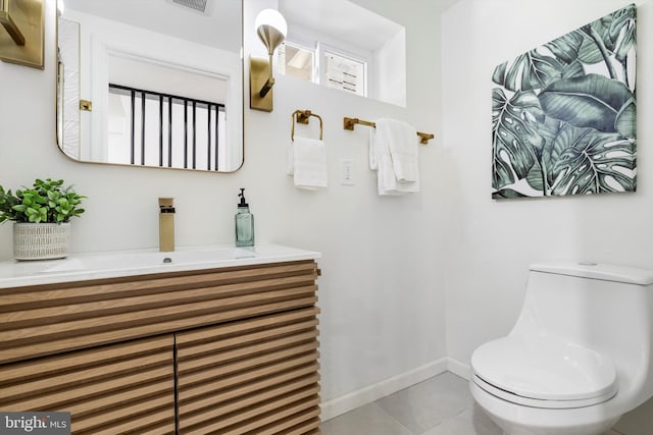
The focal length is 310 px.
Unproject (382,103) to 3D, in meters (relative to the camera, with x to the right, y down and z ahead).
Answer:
(0.32, -0.65, 1.79)

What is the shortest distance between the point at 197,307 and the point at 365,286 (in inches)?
40.2

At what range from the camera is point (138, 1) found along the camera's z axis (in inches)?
46.4

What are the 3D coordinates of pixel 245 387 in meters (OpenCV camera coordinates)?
(-0.25, 0.52, 0.95)

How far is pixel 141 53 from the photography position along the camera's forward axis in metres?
1.18

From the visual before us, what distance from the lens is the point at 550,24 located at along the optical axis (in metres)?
1.52

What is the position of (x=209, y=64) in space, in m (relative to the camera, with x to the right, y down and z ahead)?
(-0.48, -0.64, 1.30)

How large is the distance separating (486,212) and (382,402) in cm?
121

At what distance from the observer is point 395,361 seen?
181 cm

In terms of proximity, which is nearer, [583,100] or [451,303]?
[583,100]

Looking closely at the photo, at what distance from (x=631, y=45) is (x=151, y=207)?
1989 millimetres

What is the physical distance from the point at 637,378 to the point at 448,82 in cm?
173

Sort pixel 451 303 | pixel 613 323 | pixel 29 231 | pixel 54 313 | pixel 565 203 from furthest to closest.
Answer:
pixel 451 303 > pixel 565 203 > pixel 613 323 > pixel 29 231 > pixel 54 313

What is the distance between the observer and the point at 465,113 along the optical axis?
1.91m

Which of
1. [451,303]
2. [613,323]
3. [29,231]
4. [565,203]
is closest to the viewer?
[29,231]

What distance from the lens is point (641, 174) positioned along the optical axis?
126 centimetres

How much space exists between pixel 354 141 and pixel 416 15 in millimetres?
973

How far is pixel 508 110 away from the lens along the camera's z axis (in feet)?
5.48

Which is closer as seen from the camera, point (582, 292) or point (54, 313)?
point (54, 313)

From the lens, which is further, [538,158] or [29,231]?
[538,158]

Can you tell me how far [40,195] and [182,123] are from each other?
517 mm

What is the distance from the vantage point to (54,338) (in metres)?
0.71

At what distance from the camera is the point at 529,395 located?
36.6 inches
